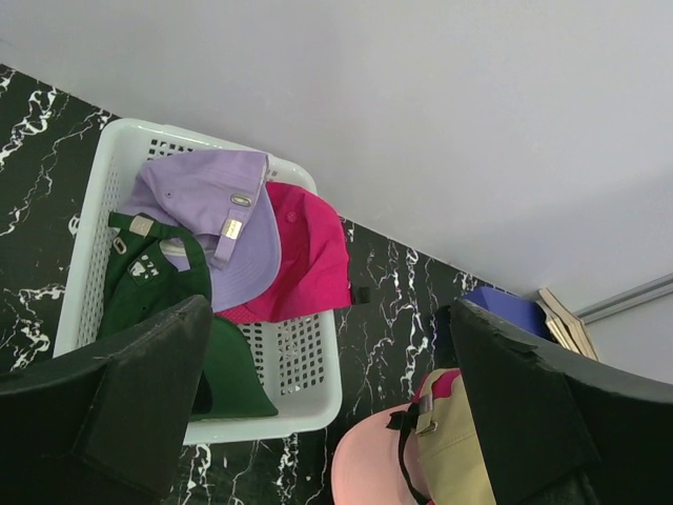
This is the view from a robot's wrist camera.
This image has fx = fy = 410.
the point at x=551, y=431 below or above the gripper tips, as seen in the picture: below
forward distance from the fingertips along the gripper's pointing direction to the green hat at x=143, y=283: 16.3 centimetres
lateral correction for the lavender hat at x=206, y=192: left
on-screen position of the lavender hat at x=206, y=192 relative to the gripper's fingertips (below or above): above
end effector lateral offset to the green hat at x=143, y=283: 19.6 centimetres to the left
